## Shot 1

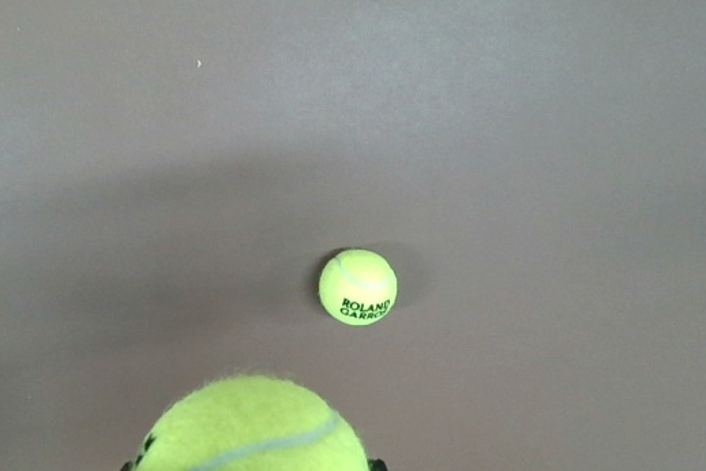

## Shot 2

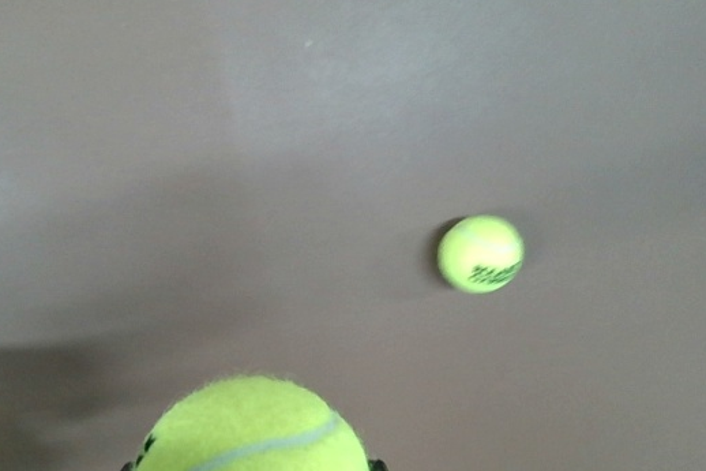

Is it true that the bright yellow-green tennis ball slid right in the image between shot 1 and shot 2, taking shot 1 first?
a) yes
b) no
a
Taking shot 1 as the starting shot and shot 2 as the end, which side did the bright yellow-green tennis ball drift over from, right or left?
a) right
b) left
b
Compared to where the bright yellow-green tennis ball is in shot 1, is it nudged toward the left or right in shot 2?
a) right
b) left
a
